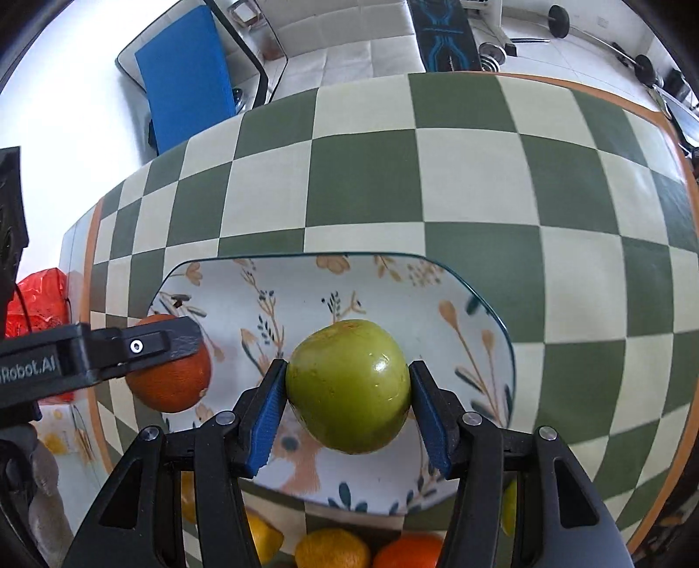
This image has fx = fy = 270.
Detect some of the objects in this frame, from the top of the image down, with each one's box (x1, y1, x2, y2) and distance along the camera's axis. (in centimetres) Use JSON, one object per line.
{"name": "white floral tray", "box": [150, 254, 515, 515], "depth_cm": 17.6}
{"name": "orange fruit", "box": [125, 314, 211, 413], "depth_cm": 11.0}

